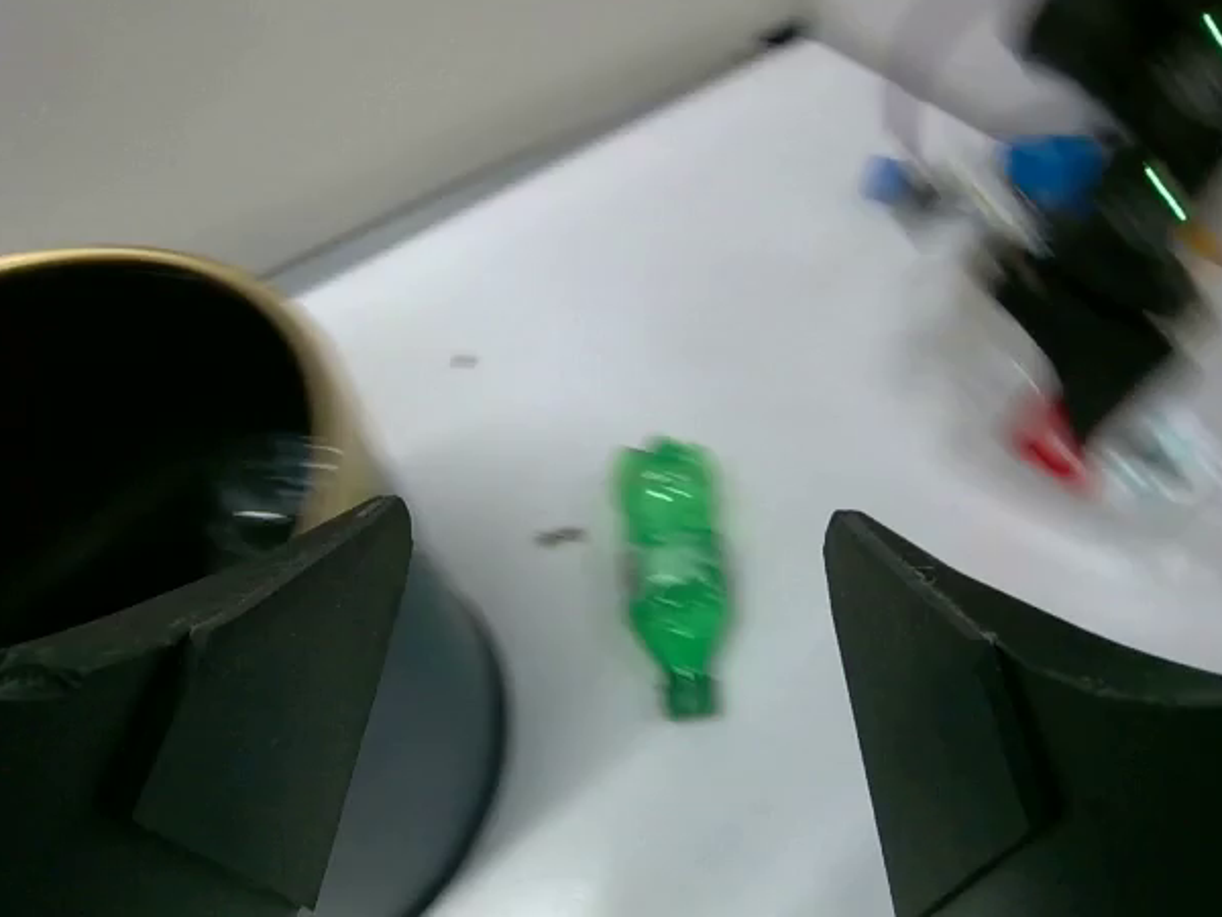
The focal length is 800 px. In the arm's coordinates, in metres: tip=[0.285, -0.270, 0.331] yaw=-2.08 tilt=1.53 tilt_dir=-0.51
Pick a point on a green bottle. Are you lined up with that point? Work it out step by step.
Green bottle: at (679, 610)
Going straight down, the gripper lands at: (637, 843)
Error right in the image: about 0.022 m
Error up in the image: about 0.106 m
Image right, in the arm's axes = (cos(yaw), sin(yaw)) = (cos(-2.08), sin(-2.08)) = (-0.487, -0.873)
Image up, in the arm's axes = (-sin(yaw), cos(yaw)) = (0.873, -0.487)
Move = error right * image right + error up * image up = 0.022 * (-0.487, -0.873) + 0.106 * (0.873, -0.487) = (0.082, -0.071) m
Goal = tip + move = (0.285, -0.270) + (0.082, -0.071) = (0.367, -0.341) m
Distance to move = sqrt(0.082^2 + (-0.071)^2) = 0.108 m
Lined up (within 0.02 m)? 0.108 >= 0.02, so no
